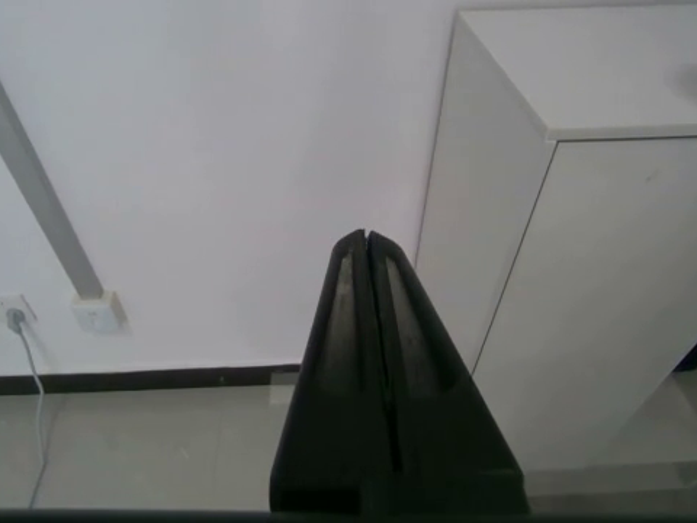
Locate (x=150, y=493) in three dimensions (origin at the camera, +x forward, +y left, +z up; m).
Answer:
(0.904, 0.387, -0.452)

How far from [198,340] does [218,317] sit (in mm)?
89

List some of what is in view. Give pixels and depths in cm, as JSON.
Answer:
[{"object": "cabinet", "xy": [593, 218], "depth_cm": 39.5}]

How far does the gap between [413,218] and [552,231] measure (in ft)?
1.233

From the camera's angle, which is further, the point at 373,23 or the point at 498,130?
the point at 373,23

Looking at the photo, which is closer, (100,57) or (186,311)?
(100,57)

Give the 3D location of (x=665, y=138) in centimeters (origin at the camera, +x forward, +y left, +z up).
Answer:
(35.0, -22.6, 8.8)

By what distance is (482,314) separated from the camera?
1.660ft

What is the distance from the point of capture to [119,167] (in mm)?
660

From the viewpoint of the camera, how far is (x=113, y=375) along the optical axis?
1.004 m

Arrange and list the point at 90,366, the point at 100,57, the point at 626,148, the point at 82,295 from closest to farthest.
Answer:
the point at 626,148, the point at 100,57, the point at 82,295, the point at 90,366

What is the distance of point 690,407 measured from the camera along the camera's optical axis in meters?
0.915

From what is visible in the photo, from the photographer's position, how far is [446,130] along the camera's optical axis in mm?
615

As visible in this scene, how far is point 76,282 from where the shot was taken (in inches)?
30.67

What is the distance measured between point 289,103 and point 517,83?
0.311 meters

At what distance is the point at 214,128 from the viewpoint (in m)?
0.633

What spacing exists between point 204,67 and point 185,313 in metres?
0.473

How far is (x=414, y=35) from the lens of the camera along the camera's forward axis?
0.576 meters
